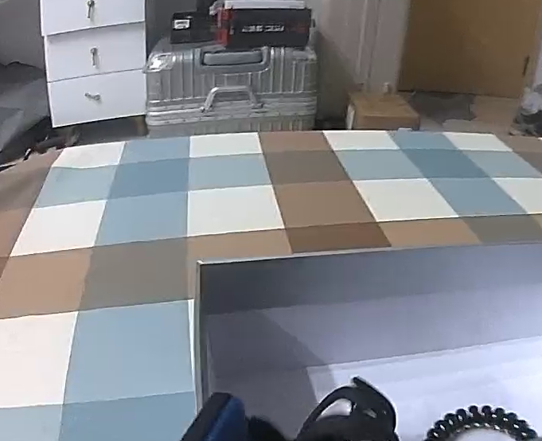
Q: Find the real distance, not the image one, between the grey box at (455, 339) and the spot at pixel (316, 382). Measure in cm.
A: 7 centimetres
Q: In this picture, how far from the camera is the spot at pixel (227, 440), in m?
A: 0.09 metres
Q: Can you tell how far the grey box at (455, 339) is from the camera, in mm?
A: 216 millimetres
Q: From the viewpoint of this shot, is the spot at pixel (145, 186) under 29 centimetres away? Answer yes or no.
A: No
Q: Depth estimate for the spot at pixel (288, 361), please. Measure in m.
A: 0.21 metres
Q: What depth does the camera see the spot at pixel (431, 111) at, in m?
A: 1.89 metres
